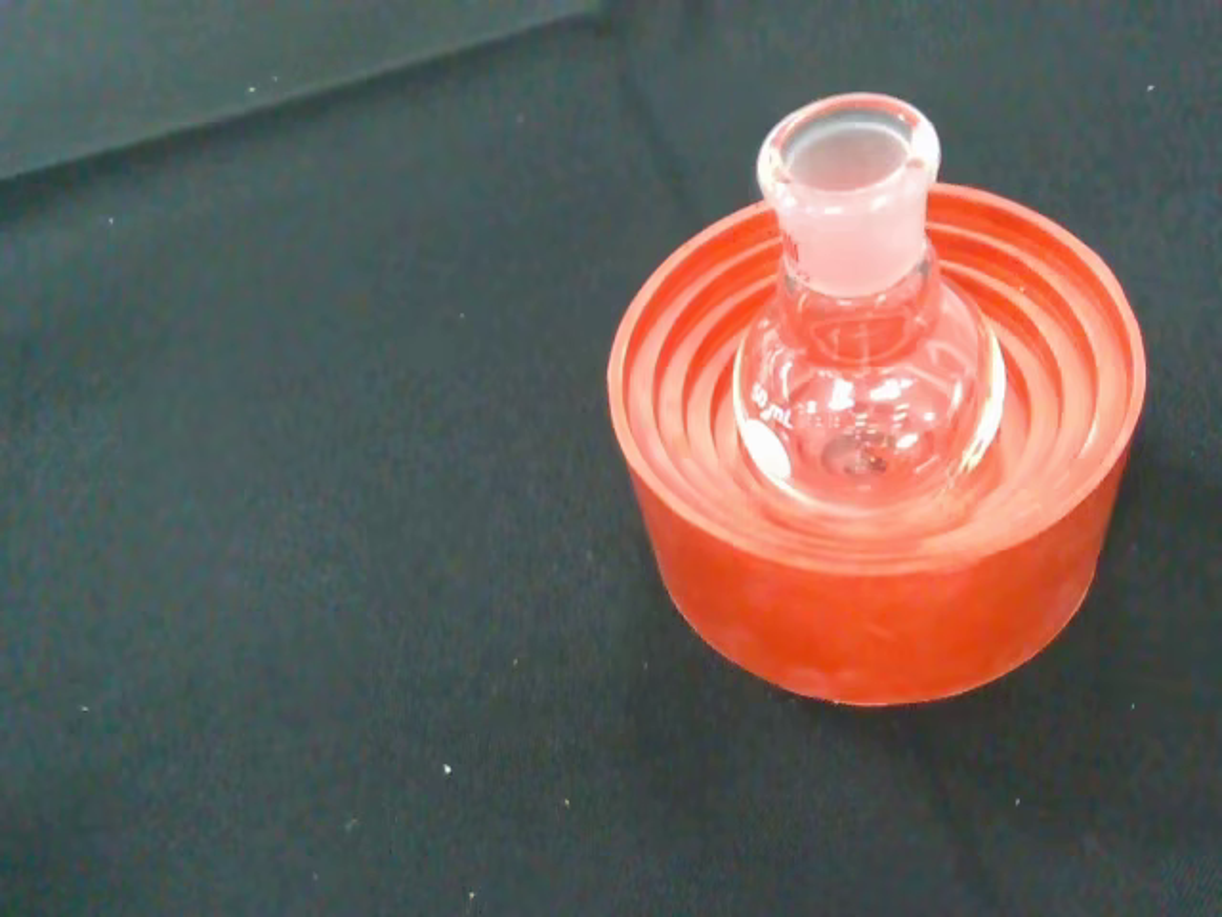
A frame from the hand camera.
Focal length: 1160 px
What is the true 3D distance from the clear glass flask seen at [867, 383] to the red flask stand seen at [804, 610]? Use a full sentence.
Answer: The actual distance between the clear glass flask seen at [867, 383] and the red flask stand seen at [804, 610] is close to 41 millimeters.
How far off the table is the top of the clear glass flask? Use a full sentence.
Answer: The top of the clear glass flask is 97 millimeters above the table.
